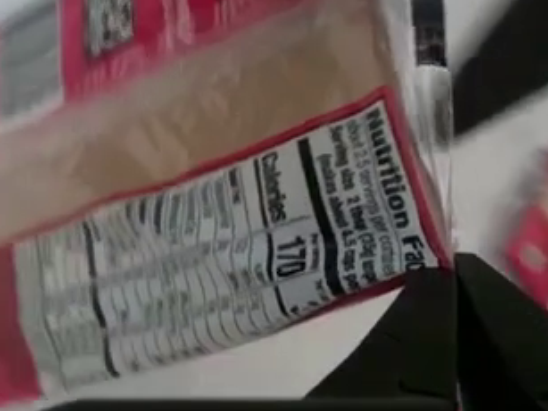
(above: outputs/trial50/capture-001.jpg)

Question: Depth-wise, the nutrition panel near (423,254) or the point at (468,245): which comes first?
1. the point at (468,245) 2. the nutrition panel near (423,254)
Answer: 2. the nutrition panel near (423,254)

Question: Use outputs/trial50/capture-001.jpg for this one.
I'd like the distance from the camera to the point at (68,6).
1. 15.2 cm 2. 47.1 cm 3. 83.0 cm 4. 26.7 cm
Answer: 1. 15.2 cm

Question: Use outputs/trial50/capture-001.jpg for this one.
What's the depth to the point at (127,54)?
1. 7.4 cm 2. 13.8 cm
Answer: 2. 13.8 cm

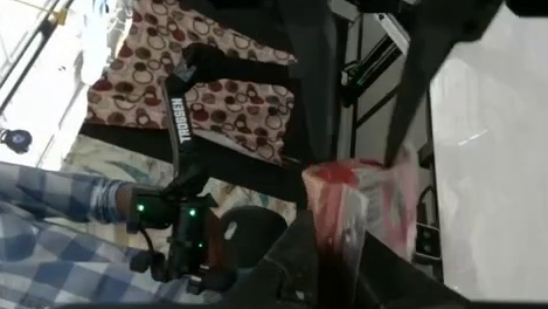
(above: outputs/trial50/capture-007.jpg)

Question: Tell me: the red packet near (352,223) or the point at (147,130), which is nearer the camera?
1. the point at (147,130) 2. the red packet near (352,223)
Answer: 2. the red packet near (352,223)

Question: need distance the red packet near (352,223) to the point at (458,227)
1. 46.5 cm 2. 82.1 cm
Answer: 1. 46.5 cm

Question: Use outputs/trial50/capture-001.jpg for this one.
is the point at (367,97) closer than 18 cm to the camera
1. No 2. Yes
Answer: 2. Yes

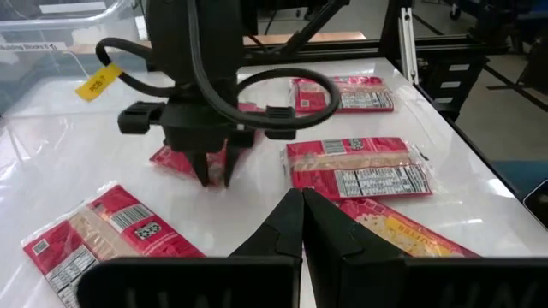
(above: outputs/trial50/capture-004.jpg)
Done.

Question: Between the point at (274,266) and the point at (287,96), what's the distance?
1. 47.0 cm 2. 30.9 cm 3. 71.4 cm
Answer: 1. 47.0 cm

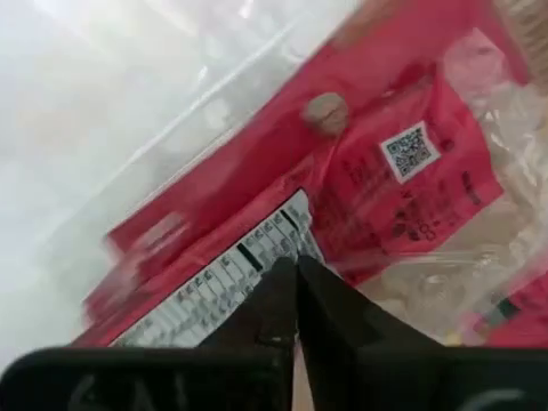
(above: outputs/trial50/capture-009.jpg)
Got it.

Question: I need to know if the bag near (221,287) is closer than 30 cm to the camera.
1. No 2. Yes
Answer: 2. Yes

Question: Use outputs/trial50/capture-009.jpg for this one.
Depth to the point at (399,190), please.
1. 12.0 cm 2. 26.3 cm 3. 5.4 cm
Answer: 1. 12.0 cm

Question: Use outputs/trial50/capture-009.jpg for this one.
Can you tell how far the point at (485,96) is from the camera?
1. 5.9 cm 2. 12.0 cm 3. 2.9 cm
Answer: 2. 12.0 cm

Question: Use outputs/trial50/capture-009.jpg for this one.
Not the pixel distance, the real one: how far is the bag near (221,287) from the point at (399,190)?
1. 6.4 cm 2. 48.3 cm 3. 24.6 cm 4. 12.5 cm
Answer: 1. 6.4 cm

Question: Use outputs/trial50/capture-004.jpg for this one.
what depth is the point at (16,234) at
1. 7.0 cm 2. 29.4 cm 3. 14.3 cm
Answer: 2. 29.4 cm

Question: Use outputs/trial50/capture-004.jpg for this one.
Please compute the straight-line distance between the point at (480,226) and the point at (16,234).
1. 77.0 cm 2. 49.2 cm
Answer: 2. 49.2 cm

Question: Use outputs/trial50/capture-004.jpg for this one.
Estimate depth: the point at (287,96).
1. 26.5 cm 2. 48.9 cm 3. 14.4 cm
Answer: 2. 48.9 cm

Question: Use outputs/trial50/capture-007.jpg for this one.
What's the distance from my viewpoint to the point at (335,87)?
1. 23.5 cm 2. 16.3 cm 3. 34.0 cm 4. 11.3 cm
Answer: 2. 16.3 cm

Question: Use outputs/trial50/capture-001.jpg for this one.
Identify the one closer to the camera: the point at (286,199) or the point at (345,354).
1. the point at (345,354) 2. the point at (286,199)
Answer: 2. the point at (286,199)

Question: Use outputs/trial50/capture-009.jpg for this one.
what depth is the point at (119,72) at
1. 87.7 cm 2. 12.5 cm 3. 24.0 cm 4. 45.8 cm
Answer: 2. 12.5 cm

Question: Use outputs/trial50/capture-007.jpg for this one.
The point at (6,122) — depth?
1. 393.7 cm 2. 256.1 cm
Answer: 2. 256.1 cm

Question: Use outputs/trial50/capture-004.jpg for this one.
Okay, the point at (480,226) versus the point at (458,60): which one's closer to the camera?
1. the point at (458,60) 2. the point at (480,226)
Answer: 2. the point at (480,226)

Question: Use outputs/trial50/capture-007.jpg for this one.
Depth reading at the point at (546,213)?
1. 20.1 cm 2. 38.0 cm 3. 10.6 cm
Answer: 2. 38.0 cm

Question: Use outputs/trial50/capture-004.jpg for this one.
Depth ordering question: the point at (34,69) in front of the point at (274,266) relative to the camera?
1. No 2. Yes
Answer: 1. No

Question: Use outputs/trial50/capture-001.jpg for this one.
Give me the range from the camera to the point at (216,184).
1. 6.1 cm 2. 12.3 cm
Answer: 2. 12.3 cm

